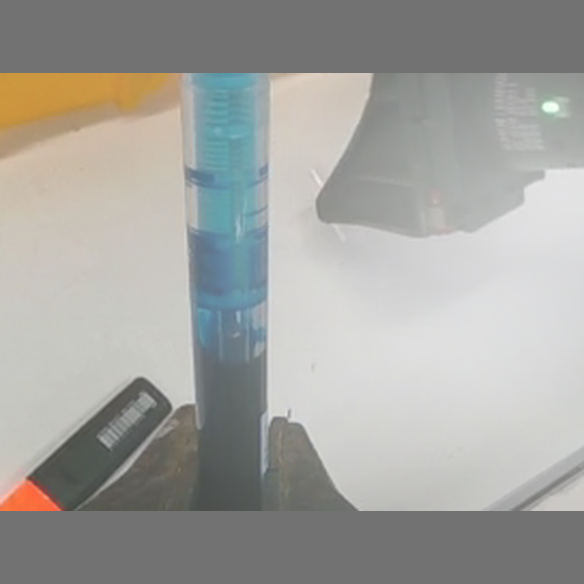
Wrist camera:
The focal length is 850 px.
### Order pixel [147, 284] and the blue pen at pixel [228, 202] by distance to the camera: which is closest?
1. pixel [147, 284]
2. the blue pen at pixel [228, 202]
2.

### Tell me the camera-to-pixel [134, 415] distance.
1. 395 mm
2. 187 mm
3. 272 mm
1.

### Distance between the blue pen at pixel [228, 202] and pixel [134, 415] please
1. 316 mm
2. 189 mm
1.

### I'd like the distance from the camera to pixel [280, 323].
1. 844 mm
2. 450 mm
2.

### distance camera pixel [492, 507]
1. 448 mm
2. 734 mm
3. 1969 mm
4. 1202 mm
1.

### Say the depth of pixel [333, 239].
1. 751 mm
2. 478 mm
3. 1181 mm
2.

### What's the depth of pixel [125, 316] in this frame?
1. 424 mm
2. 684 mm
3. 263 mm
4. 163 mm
1.

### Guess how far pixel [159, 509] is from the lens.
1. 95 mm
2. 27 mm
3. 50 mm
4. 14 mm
1.

